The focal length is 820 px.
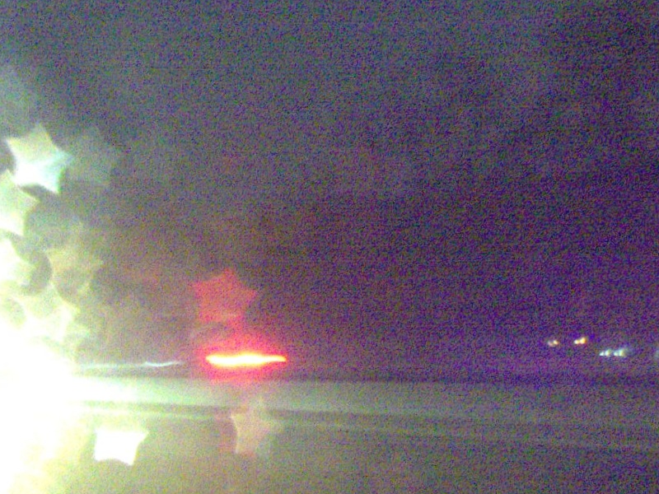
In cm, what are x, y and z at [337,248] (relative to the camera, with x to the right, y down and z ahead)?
(50, 13, 5746)

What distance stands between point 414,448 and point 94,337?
59.2 meters

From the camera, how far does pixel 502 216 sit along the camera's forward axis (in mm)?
46396

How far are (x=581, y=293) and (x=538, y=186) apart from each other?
15824 millimetres

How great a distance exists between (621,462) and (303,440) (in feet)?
17.4

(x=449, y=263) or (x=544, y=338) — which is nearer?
(x=544, y=338)

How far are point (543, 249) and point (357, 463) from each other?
1352 inches

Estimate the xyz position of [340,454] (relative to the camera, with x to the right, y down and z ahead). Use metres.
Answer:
(0.17, 3.01, 12.04)

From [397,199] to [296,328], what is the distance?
17.2 m

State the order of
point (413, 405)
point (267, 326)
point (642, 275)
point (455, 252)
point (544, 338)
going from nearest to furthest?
1. point (413, 405)
2. point (544, 338)
3. point (642, 275)
4. point (455, 252)
5. point (267, 326)

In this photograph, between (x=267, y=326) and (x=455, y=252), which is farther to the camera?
(x=267, y=326)

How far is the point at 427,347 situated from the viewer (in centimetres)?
4333

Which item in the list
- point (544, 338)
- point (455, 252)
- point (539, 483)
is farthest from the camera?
point (455, 252)

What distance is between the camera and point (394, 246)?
173 feet

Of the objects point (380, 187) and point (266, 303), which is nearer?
point (266, 303)

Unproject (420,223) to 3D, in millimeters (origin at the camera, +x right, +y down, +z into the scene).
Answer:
(5936, -1429, 54865)

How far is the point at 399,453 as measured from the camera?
12065 mm

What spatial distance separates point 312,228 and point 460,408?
43.2 metres

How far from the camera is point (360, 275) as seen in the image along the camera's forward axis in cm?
5438

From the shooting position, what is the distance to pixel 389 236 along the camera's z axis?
53.4 metres

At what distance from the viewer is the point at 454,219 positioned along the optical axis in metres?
52.1

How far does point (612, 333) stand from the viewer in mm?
38830

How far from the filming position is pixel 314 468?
10703mm
